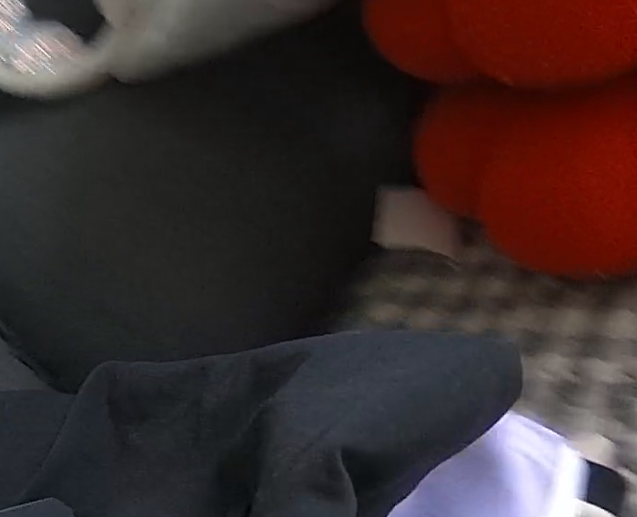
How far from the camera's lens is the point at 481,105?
410 millimetres

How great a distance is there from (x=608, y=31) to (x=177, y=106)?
29.9 centimetres

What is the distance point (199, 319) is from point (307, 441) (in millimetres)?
320

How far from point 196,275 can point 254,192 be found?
0.072m

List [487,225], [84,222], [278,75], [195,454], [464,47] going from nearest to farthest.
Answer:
[195,454] → [464,47] → [487,225] → [84,222] → [278,75]

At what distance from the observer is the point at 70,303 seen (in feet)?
1.410

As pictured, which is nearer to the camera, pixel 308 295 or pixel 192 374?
pixel 192 374

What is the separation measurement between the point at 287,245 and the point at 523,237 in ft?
0.581

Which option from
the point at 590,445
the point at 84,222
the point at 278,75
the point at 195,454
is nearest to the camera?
the point at 195,454

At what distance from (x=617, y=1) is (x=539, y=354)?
0.608 feet

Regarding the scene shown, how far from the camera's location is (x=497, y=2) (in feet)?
1.037

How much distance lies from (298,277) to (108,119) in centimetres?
17.8

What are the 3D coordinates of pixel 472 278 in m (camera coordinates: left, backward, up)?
(-0.101, -0.435, -0.011)

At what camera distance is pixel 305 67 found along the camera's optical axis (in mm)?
502

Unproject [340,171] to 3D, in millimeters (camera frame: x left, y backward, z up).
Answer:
(-17, -503, 65)

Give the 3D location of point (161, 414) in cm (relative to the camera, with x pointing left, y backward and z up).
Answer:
(4.7, -19.6, -4.6)

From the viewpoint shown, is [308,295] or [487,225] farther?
[308,295]

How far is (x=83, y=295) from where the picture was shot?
43.2 centimetres

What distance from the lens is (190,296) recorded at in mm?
453

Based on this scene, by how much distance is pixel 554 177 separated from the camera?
347mm

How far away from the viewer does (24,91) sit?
452mm

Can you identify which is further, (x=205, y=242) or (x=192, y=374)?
(x=205, y=242)

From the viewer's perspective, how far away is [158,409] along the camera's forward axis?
0.198m
